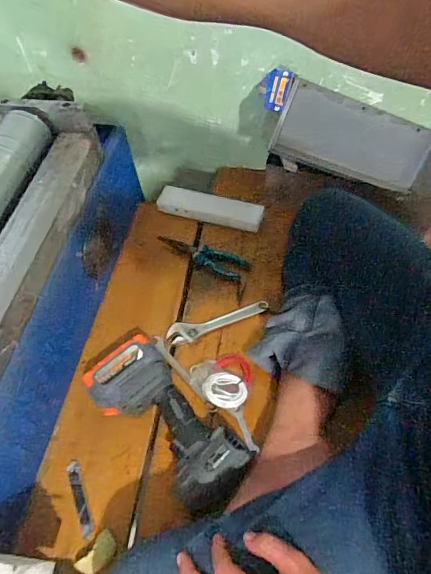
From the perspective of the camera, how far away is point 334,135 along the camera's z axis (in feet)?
2.767

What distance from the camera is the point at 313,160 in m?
0.878

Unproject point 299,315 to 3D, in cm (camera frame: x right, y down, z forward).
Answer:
(13.4, 4.4, 67.3)

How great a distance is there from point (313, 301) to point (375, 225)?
176mm

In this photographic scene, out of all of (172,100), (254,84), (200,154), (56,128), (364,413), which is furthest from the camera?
(200,154)

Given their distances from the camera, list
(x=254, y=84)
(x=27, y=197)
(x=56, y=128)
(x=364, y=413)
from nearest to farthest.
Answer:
(x=364, y=413) < (x=27, y=197) < (x=56, y=128) < (x=254, y=84)

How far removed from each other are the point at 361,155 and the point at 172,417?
2.082 feet

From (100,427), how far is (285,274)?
1.266ft

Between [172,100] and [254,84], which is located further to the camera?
[172,100]

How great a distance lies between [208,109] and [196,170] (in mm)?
187

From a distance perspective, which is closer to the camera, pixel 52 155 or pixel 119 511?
pixel 119 511

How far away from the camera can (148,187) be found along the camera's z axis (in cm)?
112.9

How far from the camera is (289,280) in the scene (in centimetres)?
69.8

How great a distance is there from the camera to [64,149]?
0.714m

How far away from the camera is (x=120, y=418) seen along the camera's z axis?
2.313 feet

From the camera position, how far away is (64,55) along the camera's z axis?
0.858 metres

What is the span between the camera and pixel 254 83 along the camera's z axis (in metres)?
0.827

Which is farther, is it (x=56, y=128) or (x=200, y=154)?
(x=200, y=154)

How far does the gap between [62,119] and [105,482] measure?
1.879 feet

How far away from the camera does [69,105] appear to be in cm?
70.8

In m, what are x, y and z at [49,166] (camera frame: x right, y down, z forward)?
(-0.259, -0.191, 0.691)

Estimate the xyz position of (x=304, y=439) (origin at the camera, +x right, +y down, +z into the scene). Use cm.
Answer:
(12.8, 21.7, 61.2)

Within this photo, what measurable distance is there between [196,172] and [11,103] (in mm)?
468
